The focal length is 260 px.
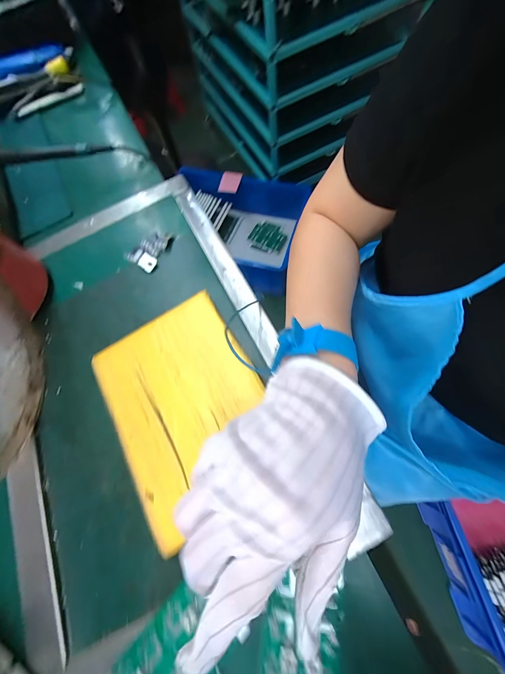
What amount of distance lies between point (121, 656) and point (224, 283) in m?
0.324

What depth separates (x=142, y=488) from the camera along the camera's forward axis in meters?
0.227

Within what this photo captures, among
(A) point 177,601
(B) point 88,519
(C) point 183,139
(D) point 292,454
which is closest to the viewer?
(D) point 292,454

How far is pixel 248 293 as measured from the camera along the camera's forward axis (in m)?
0.288

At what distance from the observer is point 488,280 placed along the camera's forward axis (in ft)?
0.506

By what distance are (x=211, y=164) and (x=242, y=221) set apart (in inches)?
21.71

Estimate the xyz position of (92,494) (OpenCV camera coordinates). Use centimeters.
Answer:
(-14.9, 14.7, 24.3)

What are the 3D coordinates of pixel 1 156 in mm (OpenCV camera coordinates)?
(-328, -235, 340)

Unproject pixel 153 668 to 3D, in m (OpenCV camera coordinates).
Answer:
(-0.071, 0.235, 0.185)

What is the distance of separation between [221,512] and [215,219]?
1.251 m

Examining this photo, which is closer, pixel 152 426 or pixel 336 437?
pixel 336 437

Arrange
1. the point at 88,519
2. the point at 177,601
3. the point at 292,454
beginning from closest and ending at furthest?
the point at 292,454 < the point at 177,601 < the point at 88,519

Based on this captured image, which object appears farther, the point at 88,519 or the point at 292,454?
the point at 88,519

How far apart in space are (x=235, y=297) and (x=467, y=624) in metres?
1.078

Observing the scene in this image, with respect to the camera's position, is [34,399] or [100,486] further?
[34,399]

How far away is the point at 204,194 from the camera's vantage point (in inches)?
47.39

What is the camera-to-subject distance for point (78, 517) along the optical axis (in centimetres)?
23.8

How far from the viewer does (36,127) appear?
45.7 cm

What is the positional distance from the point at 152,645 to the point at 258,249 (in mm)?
1183

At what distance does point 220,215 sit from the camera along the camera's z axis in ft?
4.001

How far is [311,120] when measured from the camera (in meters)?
0.960

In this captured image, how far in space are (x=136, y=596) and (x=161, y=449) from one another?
11.3cm

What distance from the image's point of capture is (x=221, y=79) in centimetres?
116.2
